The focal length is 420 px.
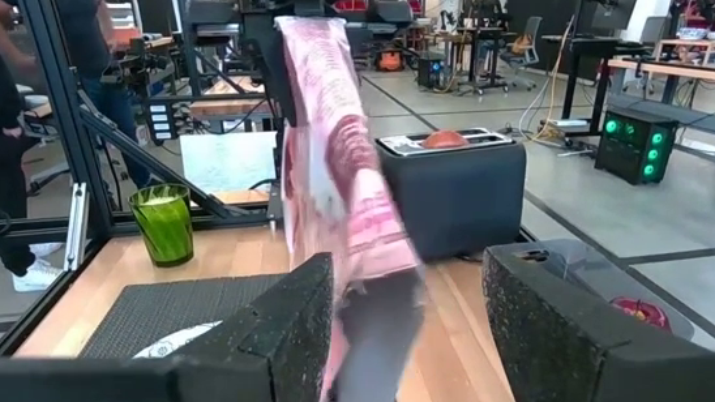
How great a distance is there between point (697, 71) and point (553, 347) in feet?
11.589

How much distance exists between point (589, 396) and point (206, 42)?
35.9cm

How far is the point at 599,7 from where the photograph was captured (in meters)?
3.583

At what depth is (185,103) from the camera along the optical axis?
79.35 inches

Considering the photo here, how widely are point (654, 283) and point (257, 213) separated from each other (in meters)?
2.035

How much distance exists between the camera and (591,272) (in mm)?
535

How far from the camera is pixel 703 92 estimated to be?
11.232ft

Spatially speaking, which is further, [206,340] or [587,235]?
[587,235]

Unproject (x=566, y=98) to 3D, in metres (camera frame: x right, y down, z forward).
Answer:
(2.081, -1.018, 4.173)

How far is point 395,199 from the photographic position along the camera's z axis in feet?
2.026

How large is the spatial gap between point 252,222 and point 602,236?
2304 mm

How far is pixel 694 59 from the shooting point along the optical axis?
2.975m

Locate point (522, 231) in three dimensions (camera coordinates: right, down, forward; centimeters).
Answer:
(27.8, 5.2, 70.9)

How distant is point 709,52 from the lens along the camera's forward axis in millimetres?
2877

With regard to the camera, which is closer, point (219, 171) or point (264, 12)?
point (264, 12)

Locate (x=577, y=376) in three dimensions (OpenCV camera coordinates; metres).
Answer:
(0.034, 0.027, 0.065)

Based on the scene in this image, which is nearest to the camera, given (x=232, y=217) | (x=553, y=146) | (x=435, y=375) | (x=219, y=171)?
(x=435, y=375)

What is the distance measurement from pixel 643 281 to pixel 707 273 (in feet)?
1.157

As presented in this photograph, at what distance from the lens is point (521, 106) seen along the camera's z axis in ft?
16.149

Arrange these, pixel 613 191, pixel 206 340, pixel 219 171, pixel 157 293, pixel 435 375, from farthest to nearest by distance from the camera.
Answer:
pixel 613 191
pixel 219 171
pixel 157 293
pixel 435 375
pixel 206 340

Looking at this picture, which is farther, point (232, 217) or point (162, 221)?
point (232, 217)

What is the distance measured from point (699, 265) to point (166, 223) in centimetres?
254.9

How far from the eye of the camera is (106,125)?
0.699m
